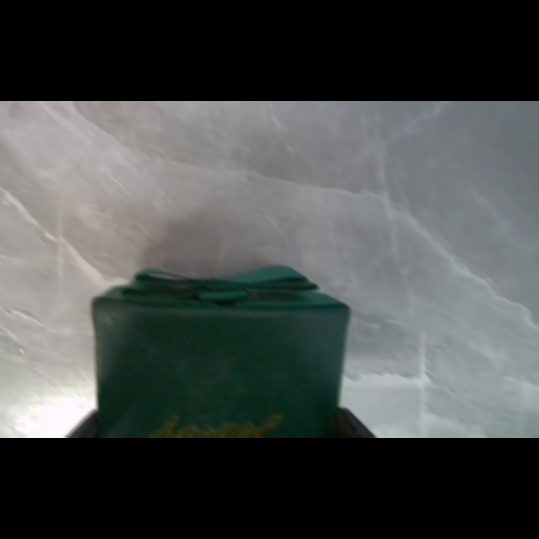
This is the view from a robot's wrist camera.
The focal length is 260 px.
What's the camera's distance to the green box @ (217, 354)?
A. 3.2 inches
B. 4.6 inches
A.
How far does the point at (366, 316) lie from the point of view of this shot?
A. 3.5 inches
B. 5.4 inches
B.
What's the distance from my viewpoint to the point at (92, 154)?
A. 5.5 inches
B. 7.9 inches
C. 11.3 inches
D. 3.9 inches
D.
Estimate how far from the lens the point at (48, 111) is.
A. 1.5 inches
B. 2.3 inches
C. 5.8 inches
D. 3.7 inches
D.
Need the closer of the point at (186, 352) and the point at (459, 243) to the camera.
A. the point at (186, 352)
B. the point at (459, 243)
A.
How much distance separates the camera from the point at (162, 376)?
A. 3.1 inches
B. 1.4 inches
A.
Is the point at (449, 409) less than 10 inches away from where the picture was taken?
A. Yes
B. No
A.
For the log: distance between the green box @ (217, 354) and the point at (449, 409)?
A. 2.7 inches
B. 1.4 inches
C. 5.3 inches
C.
